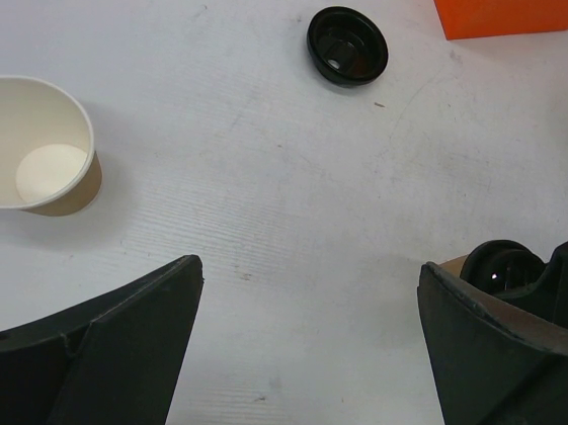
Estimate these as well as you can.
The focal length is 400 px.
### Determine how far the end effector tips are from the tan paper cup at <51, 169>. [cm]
28.9

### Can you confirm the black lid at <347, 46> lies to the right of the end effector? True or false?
True

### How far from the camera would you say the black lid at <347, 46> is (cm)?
42.6

